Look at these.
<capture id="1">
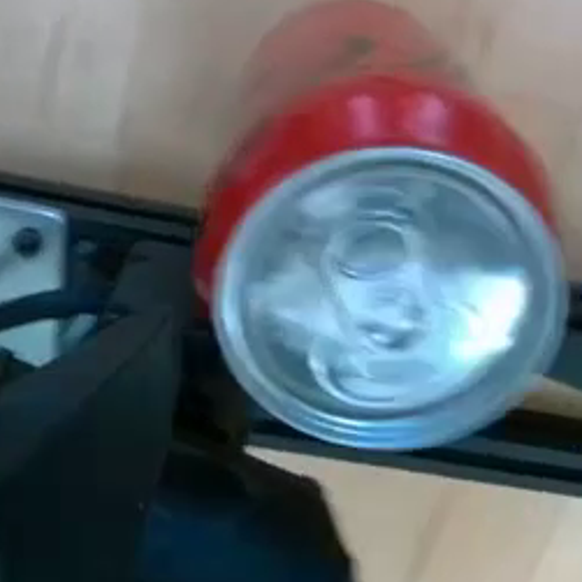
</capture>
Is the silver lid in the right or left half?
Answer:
right
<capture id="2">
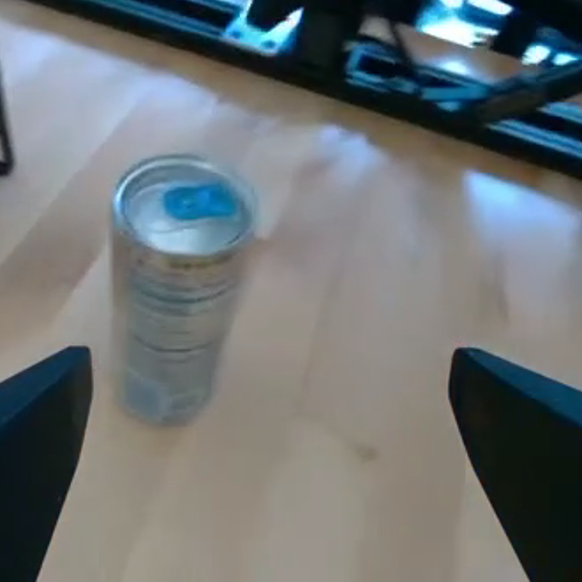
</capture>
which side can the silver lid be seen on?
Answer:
left
